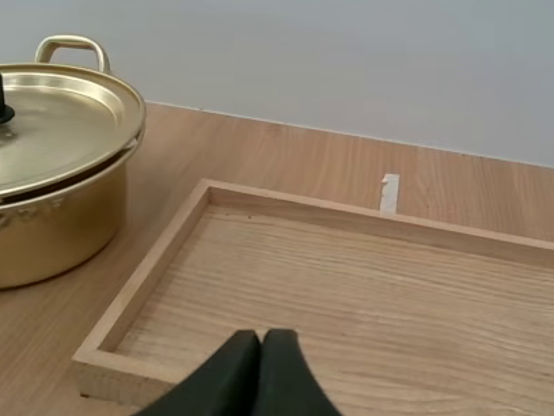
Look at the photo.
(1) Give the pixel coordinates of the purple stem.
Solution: Purple stem not visible.
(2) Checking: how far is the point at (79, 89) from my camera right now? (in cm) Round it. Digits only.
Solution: 37
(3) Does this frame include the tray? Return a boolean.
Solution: True
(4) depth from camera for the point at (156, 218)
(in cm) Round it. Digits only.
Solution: 37
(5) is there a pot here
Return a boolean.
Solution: True
